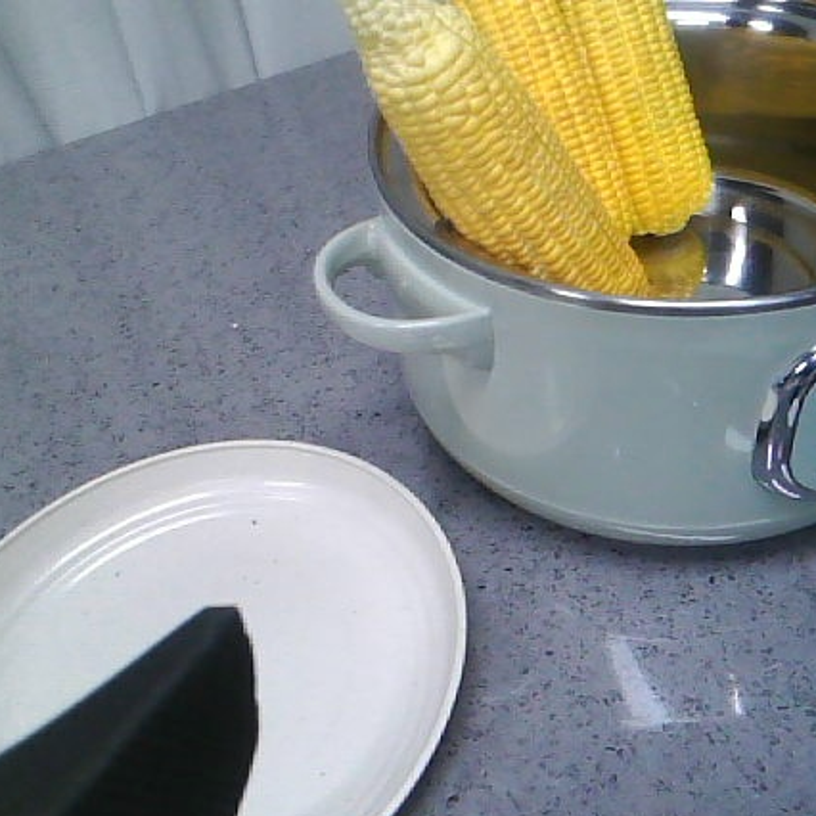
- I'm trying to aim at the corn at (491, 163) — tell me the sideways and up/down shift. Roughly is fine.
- You'd go 2 cm to the left and 4 cm up.
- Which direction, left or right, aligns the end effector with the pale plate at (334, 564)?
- Pretty sure it's left.
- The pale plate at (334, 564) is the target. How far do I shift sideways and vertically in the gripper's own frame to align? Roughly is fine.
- The alignment correction needed for the pale plate at (334, 564) in the gripper frame is 8 cm to the left and 12 cm down.
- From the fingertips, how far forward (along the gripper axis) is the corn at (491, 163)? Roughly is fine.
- Close to 21 cm.
